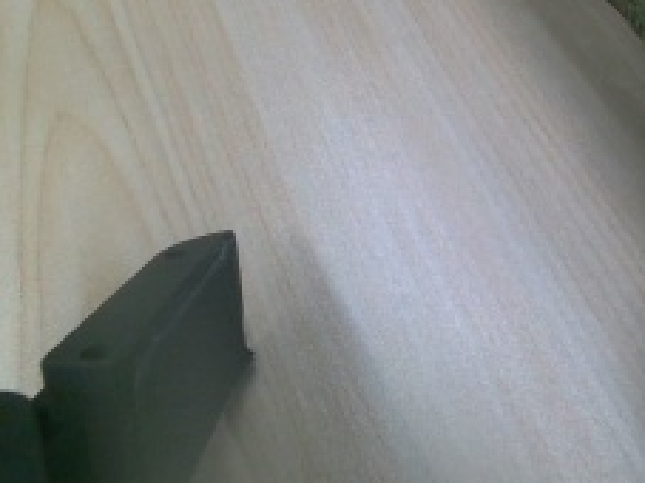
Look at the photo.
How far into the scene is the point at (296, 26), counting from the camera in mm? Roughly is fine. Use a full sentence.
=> The point at (296, 26) sits 142 mm from the camera.
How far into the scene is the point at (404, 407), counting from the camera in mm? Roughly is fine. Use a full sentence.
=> The point at (404, 407) is at a depth of 98 mm.
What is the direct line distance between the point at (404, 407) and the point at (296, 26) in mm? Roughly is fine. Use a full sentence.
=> The straight-line distance between the point at (404, 407) and the point at (296, 26) is 89 mm.
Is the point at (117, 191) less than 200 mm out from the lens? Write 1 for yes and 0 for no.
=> 1
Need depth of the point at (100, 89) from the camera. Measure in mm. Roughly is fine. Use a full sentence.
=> The z-distance from the camera to the point at (100, 89) is 140 mm.
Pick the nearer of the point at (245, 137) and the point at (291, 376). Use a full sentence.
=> In the depth comparison of the point at (245, 137) and the point at (291, 376), the closer one is the point at (291, 376).
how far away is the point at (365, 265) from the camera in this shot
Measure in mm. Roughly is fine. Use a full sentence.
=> Measured from the camera, the point at (365, 265) is 111 mm away.
